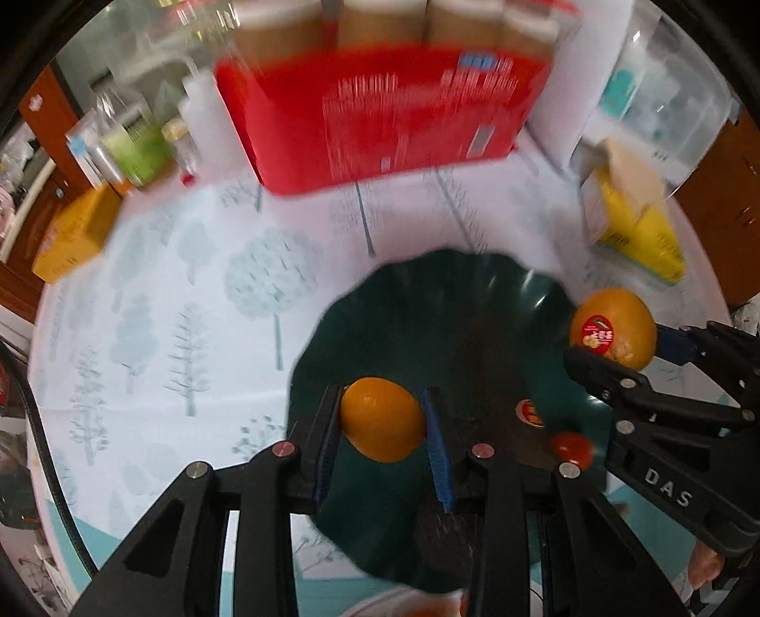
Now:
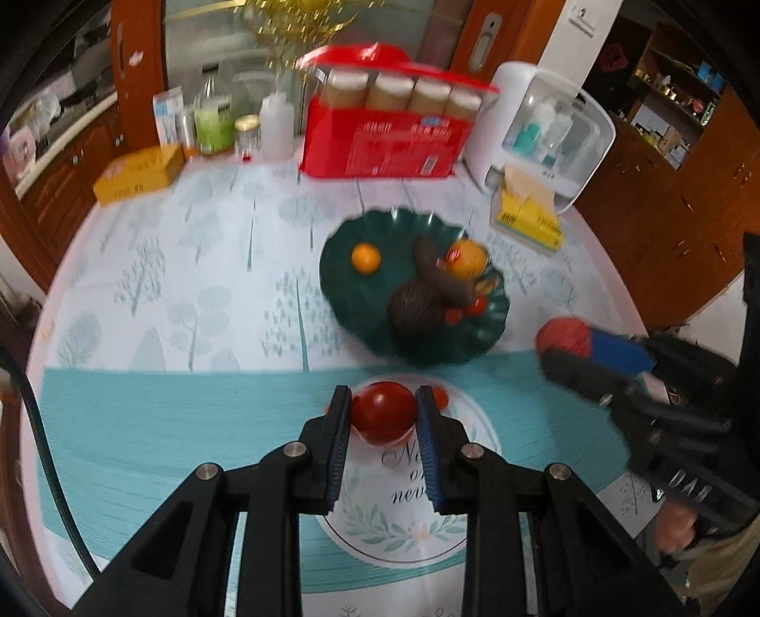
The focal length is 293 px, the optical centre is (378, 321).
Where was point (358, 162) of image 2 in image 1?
[349, 155]
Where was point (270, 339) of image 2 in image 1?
hidden
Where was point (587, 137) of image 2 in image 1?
[700, 104]
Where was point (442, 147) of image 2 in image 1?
[502, 108]
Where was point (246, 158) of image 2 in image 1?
[188, 179]
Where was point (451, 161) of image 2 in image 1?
[515, 129]
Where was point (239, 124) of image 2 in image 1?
[166, 133]
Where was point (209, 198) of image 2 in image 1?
[139, 266]
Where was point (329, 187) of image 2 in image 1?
[309, 210]
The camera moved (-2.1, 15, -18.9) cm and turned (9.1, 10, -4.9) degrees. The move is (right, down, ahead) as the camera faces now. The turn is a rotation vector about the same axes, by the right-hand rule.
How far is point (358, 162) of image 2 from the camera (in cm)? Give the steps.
Same point in image 1: (349, 155)
Lens distortion: too large to triangulate
Depth by eye ≈ 42.4 cm
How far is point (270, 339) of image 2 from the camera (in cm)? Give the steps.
Same point in image 1: hidden, so can't triangulate
Depth by eye ≈ 29.8 cm
